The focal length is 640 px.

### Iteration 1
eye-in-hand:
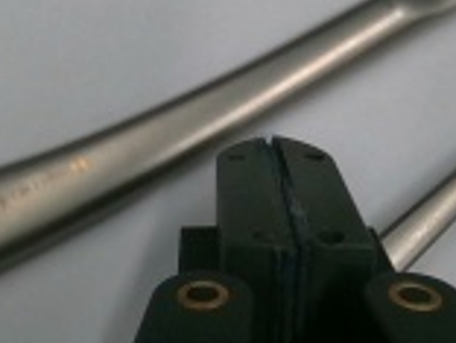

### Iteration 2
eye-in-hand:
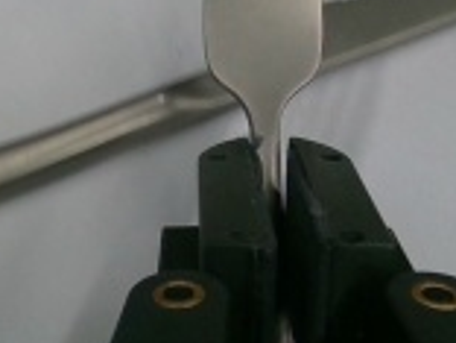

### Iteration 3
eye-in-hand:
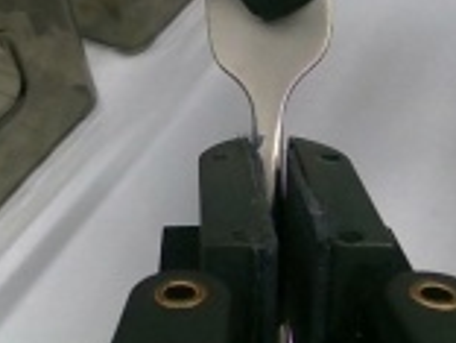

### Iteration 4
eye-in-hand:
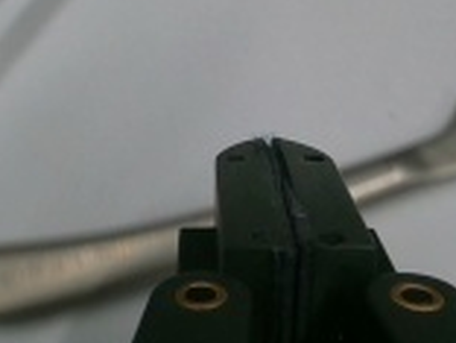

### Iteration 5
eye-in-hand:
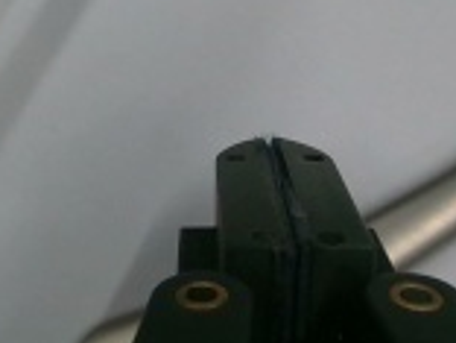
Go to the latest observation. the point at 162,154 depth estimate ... 5.1 inches
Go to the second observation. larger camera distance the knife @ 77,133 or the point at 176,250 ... The knife @ 77,133
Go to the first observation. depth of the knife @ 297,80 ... 4.8 inches
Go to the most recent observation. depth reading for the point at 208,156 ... 5.1 inches
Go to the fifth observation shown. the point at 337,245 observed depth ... 3.0 inches
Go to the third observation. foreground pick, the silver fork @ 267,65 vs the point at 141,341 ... The point at 141,341
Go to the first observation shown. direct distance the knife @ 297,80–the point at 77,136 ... 1.7 inches
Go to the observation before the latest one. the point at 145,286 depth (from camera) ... 5.7 inches
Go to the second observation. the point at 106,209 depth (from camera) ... 5.9 inches
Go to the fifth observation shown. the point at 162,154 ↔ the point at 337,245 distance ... 2.4 inches
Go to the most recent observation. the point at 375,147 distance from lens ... 5.1 inches
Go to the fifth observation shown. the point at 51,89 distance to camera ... 5.4 inches
